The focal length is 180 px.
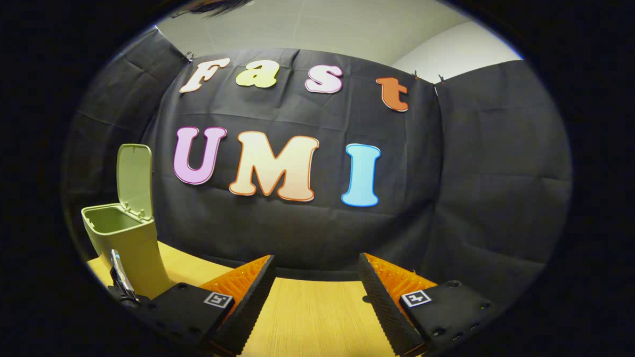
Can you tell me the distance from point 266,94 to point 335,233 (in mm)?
764

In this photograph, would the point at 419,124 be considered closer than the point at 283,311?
No

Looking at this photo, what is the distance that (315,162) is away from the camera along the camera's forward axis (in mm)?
696

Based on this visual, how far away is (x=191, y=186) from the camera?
617 millimetres

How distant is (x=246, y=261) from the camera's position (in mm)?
630

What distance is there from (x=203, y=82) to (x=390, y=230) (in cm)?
129.6

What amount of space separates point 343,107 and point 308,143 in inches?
10.38

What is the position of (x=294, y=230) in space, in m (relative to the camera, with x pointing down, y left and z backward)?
(0.229, 0.092, -0.661)

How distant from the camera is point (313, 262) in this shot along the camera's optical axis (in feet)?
2.20

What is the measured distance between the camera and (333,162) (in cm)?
70.6

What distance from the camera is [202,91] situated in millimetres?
669

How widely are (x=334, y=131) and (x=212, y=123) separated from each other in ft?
1.78

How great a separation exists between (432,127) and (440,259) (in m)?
0.82

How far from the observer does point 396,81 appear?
0.82 m

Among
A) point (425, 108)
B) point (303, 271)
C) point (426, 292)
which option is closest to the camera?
point (426, 292)

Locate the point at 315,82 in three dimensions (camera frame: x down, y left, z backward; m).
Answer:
(-0.547, 0.007, -0.759)

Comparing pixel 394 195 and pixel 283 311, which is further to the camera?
pixel 394 195

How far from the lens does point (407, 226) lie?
2.439 ft

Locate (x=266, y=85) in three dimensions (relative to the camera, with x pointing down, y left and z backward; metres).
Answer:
(-0.520, 0.239, -0.723)

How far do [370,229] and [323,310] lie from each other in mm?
436

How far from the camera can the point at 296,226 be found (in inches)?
26.09

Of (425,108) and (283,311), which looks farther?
(425,108)

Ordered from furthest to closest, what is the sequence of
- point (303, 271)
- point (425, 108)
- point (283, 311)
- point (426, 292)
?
point (425, 108)
point (303, 271)
point (283, 311)
point (426, 292)
